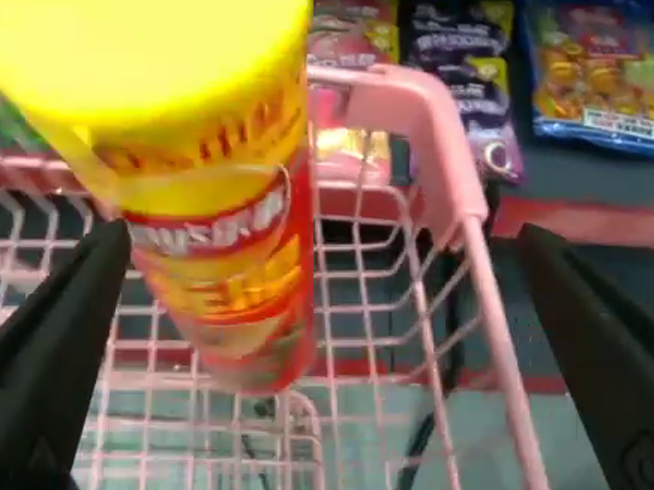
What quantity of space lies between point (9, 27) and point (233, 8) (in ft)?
0.14

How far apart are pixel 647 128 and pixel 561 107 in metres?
0.08

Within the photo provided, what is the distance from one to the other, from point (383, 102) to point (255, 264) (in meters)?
0.12

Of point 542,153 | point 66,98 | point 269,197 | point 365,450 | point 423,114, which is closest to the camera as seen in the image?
point 66,98

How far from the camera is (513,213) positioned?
48.5 centimetres

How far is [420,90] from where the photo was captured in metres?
0.22

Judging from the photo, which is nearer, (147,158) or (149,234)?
(147,158)

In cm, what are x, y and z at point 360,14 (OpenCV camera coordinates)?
(3.6, -25.9, 56.2)

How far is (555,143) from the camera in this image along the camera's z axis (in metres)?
0.51

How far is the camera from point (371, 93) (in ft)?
0.72

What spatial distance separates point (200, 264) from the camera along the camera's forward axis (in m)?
0.13

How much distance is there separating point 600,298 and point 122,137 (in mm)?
97

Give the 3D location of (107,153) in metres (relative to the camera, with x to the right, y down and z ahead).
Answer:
(-0.042, -0.017, 0.090)

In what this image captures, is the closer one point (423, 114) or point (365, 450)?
point (423, 114)

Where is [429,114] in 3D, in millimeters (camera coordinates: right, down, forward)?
(43, -55, 214)

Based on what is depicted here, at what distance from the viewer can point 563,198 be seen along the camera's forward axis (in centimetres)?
48.4

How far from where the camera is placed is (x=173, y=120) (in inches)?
3.31

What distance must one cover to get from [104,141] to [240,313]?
0.09 metres

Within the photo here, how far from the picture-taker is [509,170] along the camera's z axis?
476 mm

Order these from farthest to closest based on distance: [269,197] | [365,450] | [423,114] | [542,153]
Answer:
[365,450] > [542,153] > [423,114] > [269,197]

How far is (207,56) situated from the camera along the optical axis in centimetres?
8.5

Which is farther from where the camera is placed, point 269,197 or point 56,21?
point 269,197

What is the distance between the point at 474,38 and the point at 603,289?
524 mm
